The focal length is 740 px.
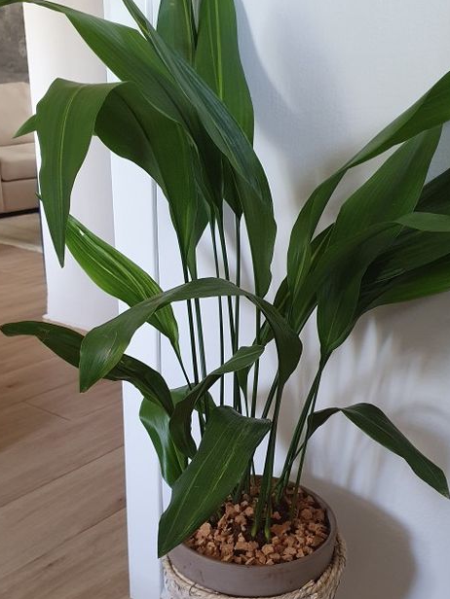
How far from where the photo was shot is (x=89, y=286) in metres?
2.95

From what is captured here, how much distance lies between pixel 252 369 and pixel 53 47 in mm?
2029

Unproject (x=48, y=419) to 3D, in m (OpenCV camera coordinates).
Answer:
(-0.56, 0.38, 2.35)

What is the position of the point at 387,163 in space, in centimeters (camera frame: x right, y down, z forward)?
(19, -16, 88)

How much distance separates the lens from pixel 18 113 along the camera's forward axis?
5556 mm

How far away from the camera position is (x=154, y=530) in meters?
1.43

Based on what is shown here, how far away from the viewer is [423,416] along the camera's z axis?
1049 millimetres

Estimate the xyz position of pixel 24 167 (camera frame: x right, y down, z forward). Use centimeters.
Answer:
(-133, -87, 511)

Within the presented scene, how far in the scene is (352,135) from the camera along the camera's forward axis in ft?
3.38

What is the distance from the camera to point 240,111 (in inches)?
38.8

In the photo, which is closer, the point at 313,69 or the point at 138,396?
the point at 313,69

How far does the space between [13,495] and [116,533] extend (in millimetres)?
333

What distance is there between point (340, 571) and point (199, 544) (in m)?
0.20

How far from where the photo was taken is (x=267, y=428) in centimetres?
86

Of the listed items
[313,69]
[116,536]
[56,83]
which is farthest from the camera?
[116,536]

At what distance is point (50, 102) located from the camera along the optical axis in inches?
26.6

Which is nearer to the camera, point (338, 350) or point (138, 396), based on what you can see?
point (338, 350)

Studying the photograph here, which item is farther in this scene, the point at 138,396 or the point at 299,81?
the point at 138,396

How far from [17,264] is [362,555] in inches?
127

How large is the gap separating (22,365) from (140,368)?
1.95 m

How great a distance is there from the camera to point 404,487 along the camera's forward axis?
3.60ft

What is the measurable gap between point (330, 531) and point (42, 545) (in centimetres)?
95

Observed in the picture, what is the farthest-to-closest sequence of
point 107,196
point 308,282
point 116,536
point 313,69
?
point 107,196 → point 116,536 → point 313,69 → point 308,282
